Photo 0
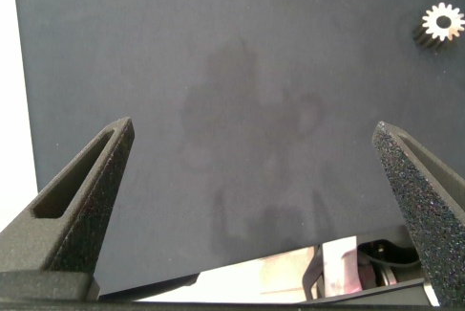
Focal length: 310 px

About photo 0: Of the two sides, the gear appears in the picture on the right.
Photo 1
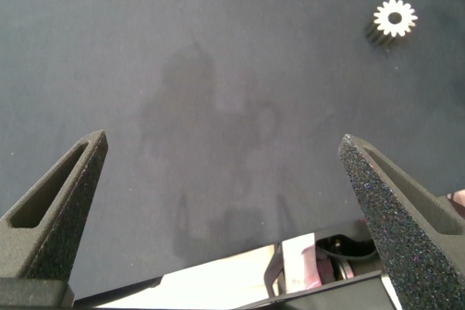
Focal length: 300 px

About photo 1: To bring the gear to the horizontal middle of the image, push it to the left.
